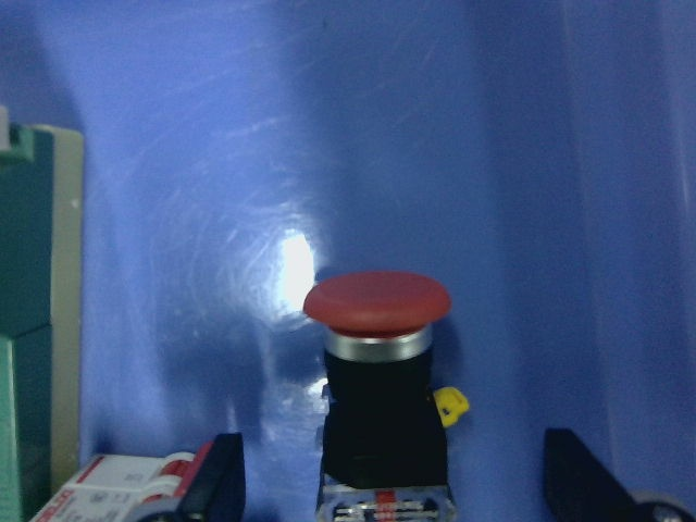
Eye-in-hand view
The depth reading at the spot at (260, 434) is 156 mm.
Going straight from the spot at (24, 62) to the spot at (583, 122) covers 158 mm.
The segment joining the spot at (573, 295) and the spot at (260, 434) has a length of 104 mm.
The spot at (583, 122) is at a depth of 142 mm.
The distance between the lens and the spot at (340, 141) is 143 mm.
